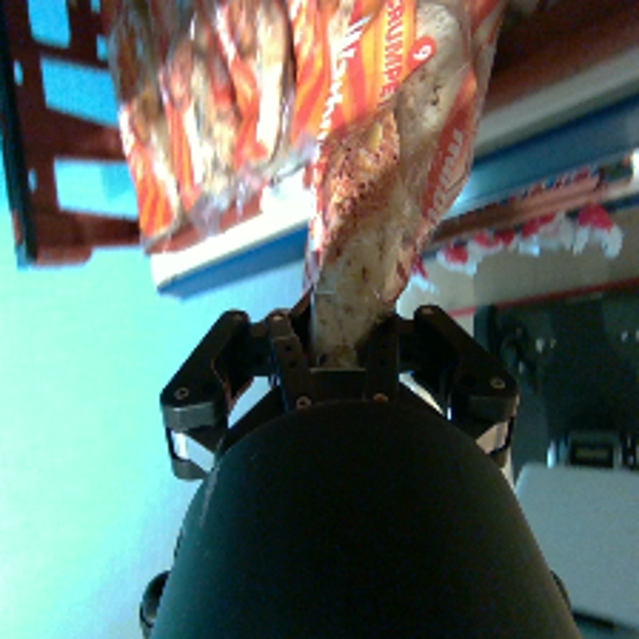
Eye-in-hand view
**Question:** Depth reading at the surface at (520, 203)?
A. 31.2 inches B. 56.6 inches C. 102.7 inches
**Answer:** A

**Question:** Which object has the greater depth, the surface at (64, 295) or the surface at (623, 295)?
A. the surface at (623, 295) B. the surface at (64, 295)
**Answer:** A

**Question:** Compared with the surface at (109, 554), is the surface at (589, 132) closer to the camera?
A. Yes B. No
**Answer:** A

**Question:** Give me the range from the camera to the surface at (84, 457).
A. 18.8 inches B. 34.2 inches C. 5.7 inches D. 10.3 inches
**Answer:** A

